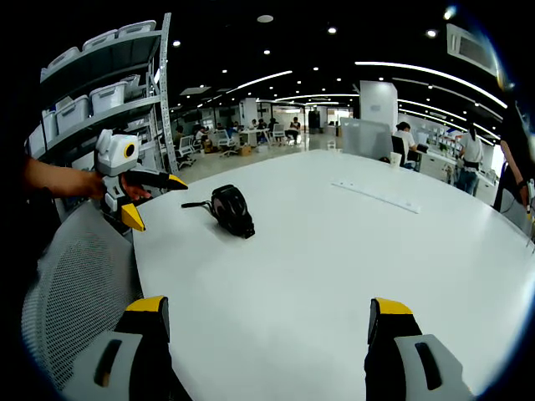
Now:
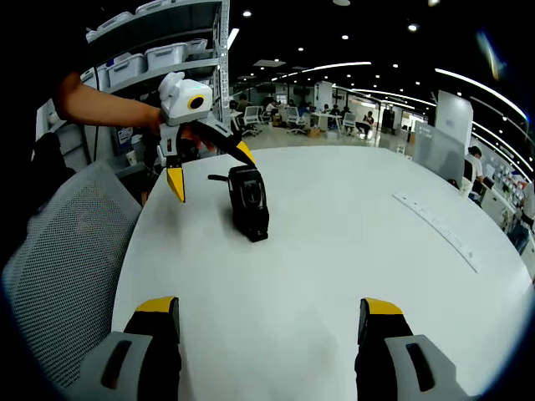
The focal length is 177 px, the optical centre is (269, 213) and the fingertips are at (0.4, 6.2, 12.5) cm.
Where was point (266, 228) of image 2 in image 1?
[252, 226]
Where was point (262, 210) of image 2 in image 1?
[246, 214]
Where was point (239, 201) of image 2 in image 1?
[229, 212]
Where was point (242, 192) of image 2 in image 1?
[230, 204]
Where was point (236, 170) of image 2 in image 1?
[220, 191]
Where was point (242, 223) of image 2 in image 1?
[233, 228]
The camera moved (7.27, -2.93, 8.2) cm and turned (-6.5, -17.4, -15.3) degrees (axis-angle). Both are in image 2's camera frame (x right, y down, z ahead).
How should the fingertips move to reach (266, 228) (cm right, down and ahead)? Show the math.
Match in image 1: (252, 226)
Lens distortion: small
Corrected for the turn = (252, 226) rotated by (6.5, 17.4, 15.3) degrees = (306, 208)
Disparity in x = 306 - 266 = 40 px
Pixels from centre = 306 - 269 = 37 px
Depth = (focal length × move right - pixels from centre × move ahead) / disparity = (177 × 7.27 - 37 × 8.2) / 40 = (1286.79 - 303.4) / 40 = 983.39 / 40 = 24.6 cm
Right of the camera = (x - centre x) × depth / focal length = (266 - 269) × 24.6 / 177 = -0.4 cm
Down from the camera = (y - centre y) × depth / focal length = (228 - 213) × 24.6 / 177 = 2.1 cm
From the fingertips = (right, down, depth) - fingertips = (-0.4, 2.1, 24.6) - (0.4, 6.2, 12.5) = (-0.8, -4.1, 12.1) cm
Between the fingers? no
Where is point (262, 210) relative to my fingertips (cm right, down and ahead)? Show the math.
Match in image 1: (246, 214)
Lens distortion: small
Corrected for the turn = (246, 214) rotated by (6.5, 17.4, 15.3) degrees = (303, 195)
Disparity in x = 303 - 262 = 41 px
Pixels from centre = 303 - 269 = 34 px
Depth = (focal length × move right - pixels from centre × move ahead) / disparity = (177 × 7.27 - 34 × 8.2) / 41 = (1286.79 - 278.8) / 41 = 1007.99 / 41 = 24.6 cm
Right of the camera = (x - centre x) × depth / focal length = (262 - 269) × 24.6 / 177 = -1.0 cm
Down from the camera = (y - centre y) × depth / focal length = (210 - 213) × 24.6 / 177 = -0.4 cm
From the fingertips = (right, down, depth) - fingertips = (-1.0, -0.4, 24.6) - (0.4, 6.2, 12.5) = (-1.4, -6.6, 12.1) cm
Between the fingers? no
